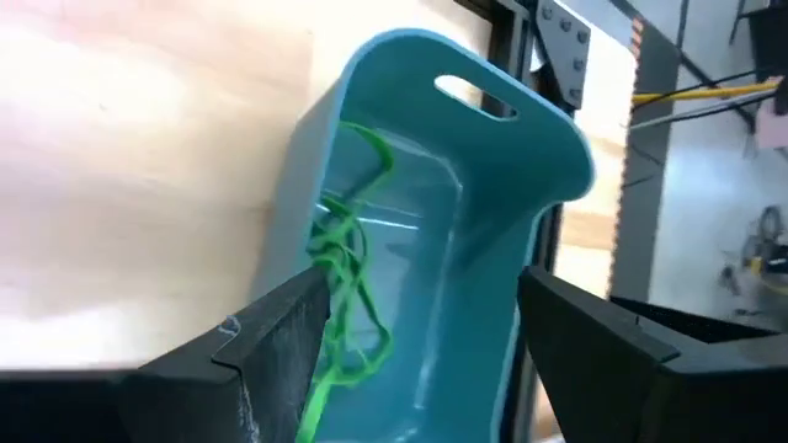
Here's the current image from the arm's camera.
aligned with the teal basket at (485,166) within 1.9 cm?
no

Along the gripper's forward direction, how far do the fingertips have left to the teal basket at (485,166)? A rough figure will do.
5 in

